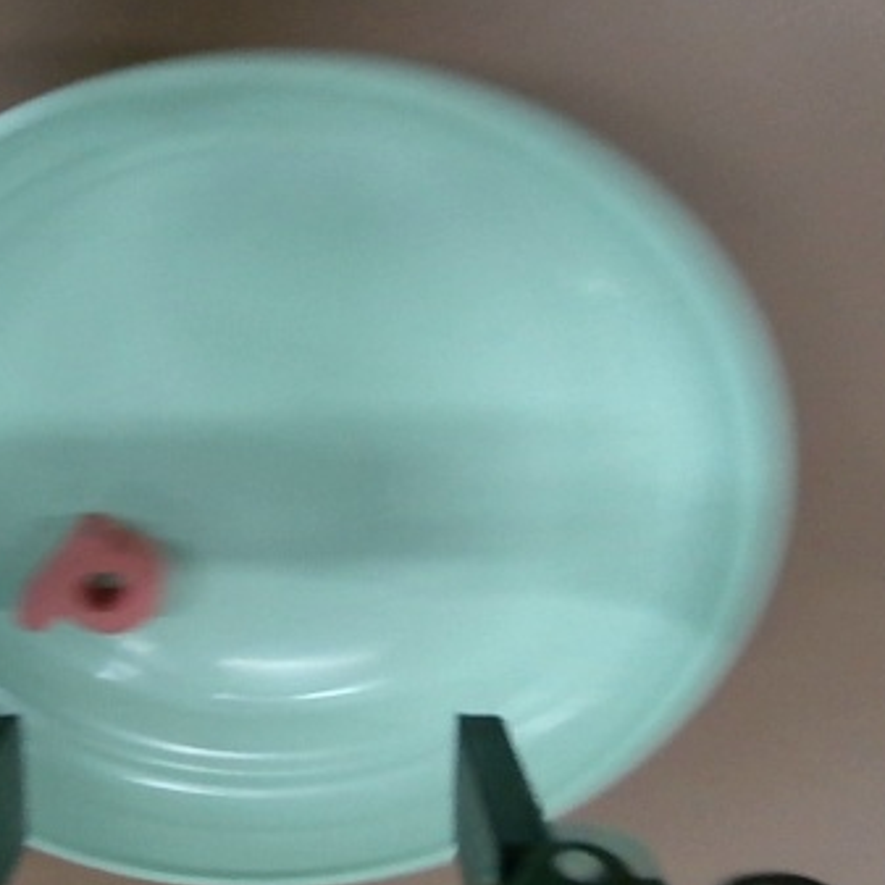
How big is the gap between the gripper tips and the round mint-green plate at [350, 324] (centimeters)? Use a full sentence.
From the end effector fingertips to the round mint-green plate it is 8.2 cm.

